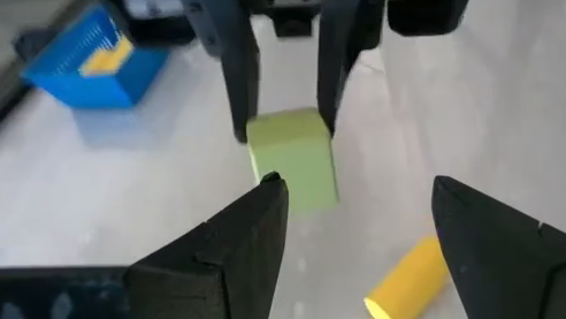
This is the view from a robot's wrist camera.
Question: If you nudge a selection box from the light green block at (290, 141) to the yellow block at (397, 301) on this image using arrow keys, do you press right or left?
Answer: right

Question: If the yellow block at (397, 301) and the light green block at (290, 141) exchange spots in this image, where does the light green block at (290, 141) sit relative to the yellow block at (397, 301), right or left?
Answer: right

Question: If depth keying removed only the more distant of the light green block at (290, 141) and the yellow block at (397, 301), would the yellow block at (397, 301) stay in the picture?
Answer: no

